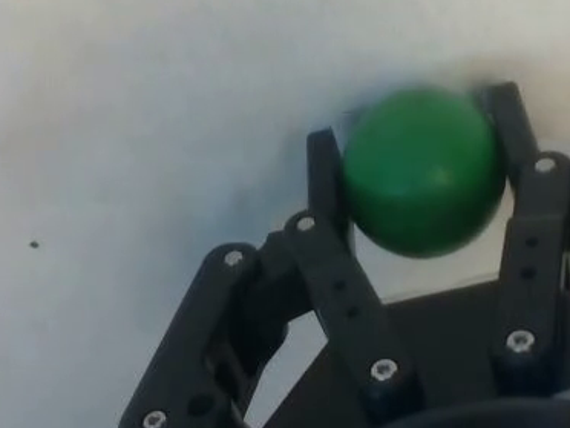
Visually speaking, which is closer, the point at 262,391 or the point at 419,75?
the point at 419,75

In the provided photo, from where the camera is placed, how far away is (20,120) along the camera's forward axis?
270 millimetres

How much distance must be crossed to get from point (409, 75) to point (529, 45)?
0.104 feet

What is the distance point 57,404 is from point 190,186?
4.47 inches

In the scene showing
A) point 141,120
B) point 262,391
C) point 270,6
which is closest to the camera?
point 270,6

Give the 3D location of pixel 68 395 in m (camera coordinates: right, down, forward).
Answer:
(-0.079, 0.066, 0.337)

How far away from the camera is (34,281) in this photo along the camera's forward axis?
306mm

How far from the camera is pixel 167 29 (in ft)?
0.821

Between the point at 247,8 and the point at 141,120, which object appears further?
the point at 141,120

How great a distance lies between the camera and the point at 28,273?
30.4 centimetres

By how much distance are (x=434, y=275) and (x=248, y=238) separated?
69 mm

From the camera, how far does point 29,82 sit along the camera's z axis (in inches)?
10.32

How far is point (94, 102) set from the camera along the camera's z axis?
0.868ft

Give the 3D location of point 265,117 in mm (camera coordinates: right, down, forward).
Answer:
(-5, -27, 264)

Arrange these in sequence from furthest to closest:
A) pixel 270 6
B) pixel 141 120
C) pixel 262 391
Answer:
pixel 262 391
pixel 141 120
pixel 270 6

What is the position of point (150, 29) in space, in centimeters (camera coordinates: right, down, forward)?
(-3.5, -4.8, 25.0)

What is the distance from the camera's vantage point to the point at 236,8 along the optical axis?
0.245 metres

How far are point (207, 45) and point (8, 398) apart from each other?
0.535ft

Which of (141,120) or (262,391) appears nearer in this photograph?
(141,120)

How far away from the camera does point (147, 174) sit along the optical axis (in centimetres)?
27.8

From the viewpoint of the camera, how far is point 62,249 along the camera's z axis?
29.7 centimetres

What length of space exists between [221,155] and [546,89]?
0.303 ft

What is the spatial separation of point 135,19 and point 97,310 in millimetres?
107
